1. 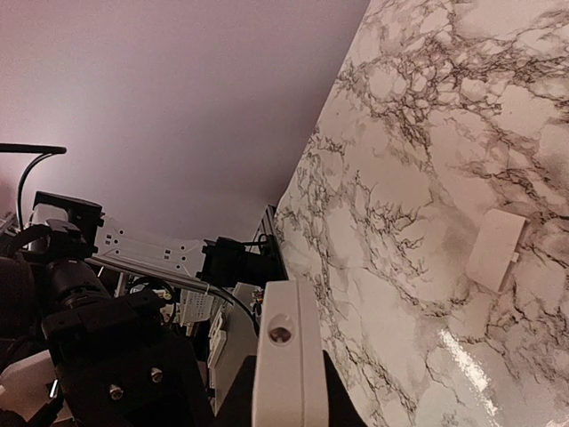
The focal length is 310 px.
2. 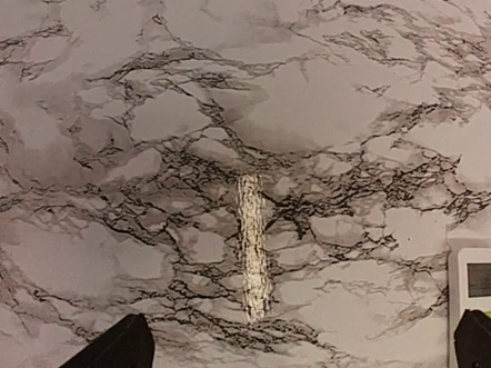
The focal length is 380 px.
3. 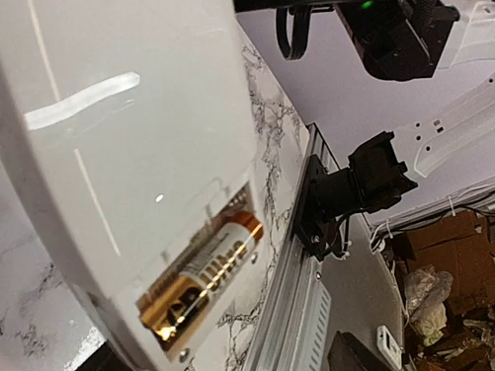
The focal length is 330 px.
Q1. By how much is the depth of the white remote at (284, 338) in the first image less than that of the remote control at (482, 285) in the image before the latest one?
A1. 0.170m

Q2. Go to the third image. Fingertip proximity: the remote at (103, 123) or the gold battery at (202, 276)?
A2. the gold battery

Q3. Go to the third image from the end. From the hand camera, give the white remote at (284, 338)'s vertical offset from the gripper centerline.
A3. up 0.018m

